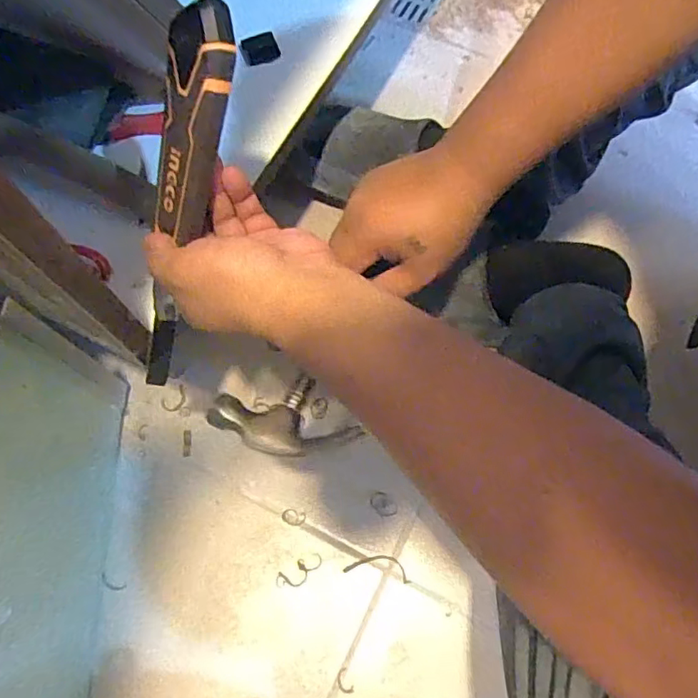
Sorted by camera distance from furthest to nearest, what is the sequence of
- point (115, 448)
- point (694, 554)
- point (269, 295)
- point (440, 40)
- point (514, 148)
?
point (440, 40) → point (115, 448) → point (514, 148) → point (269, 295) → point (694, 554)

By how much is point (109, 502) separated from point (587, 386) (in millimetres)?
430

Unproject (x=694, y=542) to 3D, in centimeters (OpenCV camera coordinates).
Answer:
(12.7, 7.1, 21.0)

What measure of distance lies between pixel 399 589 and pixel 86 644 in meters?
0.274

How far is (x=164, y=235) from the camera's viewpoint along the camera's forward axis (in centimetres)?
35.0

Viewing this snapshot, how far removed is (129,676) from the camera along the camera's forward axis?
491 mm

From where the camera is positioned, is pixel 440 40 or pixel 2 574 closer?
pixel 2 574

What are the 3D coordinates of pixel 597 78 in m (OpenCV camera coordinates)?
(0.140, -0.153, 0.317)

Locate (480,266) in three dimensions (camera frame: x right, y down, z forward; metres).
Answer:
(0.117, -0.073, 0.501)

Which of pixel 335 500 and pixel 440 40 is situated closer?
pixel 335 500

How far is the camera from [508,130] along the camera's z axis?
34.4 centimetres

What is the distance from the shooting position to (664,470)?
9.23 inches

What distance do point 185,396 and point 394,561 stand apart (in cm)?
25.3

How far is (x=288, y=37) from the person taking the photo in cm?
51.3

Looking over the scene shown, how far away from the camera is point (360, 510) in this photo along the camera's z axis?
52.8 cm

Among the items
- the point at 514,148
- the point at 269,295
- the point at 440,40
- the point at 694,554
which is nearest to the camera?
the point at 694,554

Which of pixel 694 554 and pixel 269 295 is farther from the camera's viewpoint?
pixel 269 295

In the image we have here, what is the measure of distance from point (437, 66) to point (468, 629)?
63.7 cm

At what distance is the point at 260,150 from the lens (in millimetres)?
466

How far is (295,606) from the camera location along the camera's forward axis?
1.649 feet

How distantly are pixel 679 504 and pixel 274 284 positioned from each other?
0.206 metres

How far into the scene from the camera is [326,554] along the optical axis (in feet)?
1.695

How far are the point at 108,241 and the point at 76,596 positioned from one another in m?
0.312
